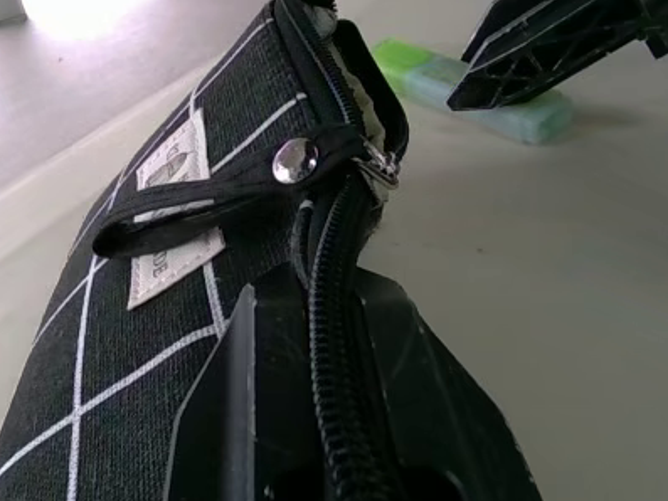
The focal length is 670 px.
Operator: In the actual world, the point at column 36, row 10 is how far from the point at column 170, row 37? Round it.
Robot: around 25 cm
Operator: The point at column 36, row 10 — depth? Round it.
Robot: around 64 cm
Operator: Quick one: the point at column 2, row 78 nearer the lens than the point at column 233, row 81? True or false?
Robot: false
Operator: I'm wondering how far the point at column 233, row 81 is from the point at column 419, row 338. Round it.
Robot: around 10 cm
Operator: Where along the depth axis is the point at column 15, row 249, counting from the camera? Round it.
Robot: around 25 cm
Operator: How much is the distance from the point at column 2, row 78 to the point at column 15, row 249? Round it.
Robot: around 27 cm
